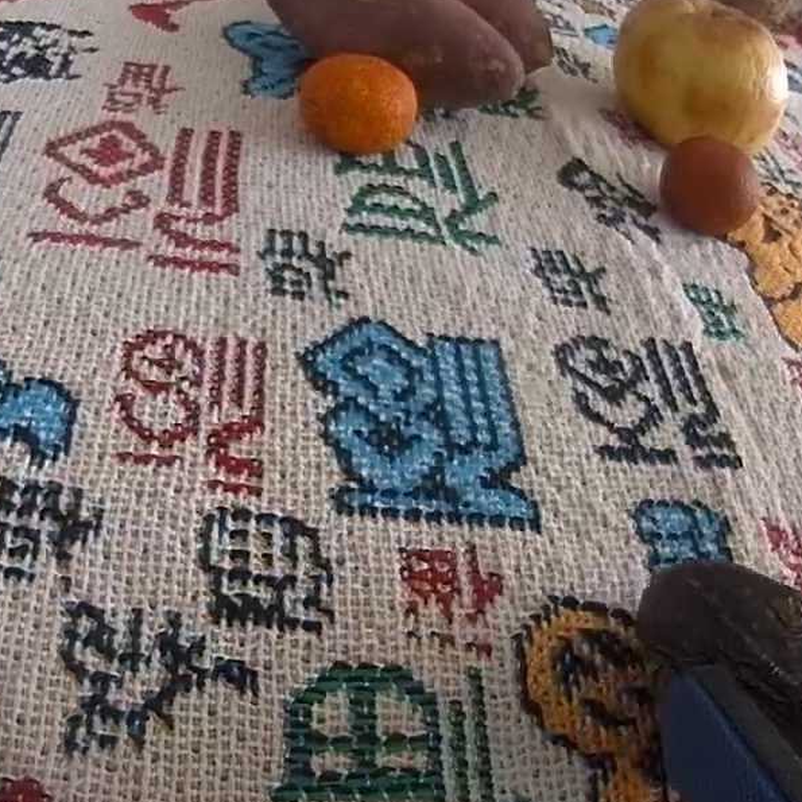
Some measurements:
Trading the positions of the tangerine at pixel x=352, y=101 and the small brown round fruit at pixel x=712, y=186, which of them, the tangerine at pixel x=352, y=101 or the small brown round fruit at pixel x=712, y=186, moves to the right?
(1) the small brown round fruit
(2) the tangerine
-> 2
Which side of the tangerine at pixel x=352, y=101 needs a block so the small brown round fruit at pixel x=712, y=186 can't slide sideways into it, left or right, from the camera's view?
(1) right
(2) left
-> 1
